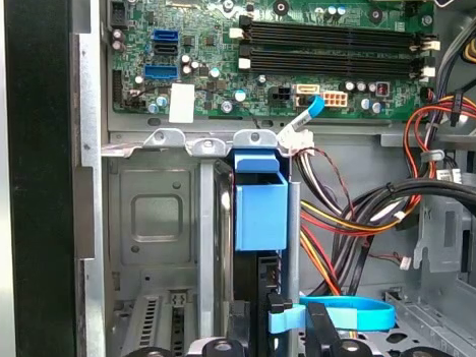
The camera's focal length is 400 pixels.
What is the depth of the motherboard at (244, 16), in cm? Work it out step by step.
Actual size ≈ 24.2 cm
Opposite edges: (109, 16), (432, 16)
Apparent size = 432 - 109 = 323 px
Distance = focal length · actual size / apparent size = 400 · 24.2 / 323 = 30.0 cm
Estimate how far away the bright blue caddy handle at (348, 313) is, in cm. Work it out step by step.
Actual size ≈ 5.2 cm
Opposite edges: (268, 315), (393, 312)
Apparent size = √((393 - 268)² + (315 - 312)²) = 125 px
Distance = focal length · actual size / apparent size = 400 · 5.2 / 125 = 16.6 cm
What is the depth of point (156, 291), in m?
0.302
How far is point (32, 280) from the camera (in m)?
0.130
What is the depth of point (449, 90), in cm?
33.6
